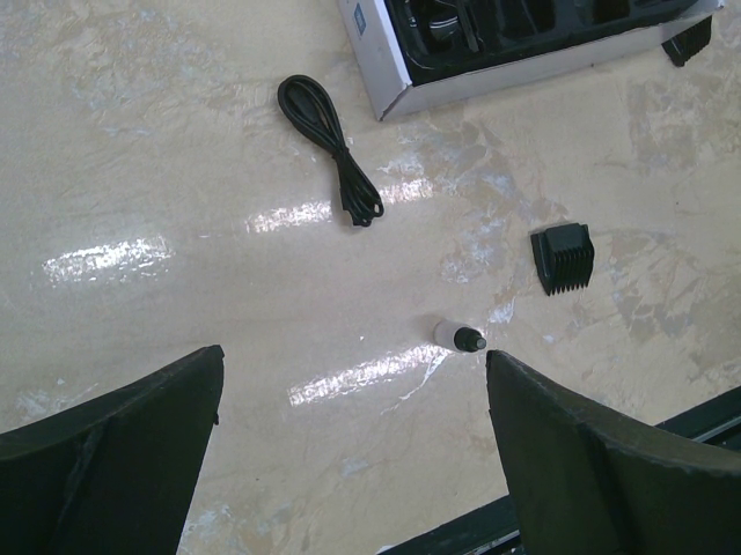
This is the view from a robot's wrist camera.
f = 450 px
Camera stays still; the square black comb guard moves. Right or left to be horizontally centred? left
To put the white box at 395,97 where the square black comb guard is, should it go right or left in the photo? right
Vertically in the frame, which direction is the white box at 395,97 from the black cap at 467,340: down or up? up
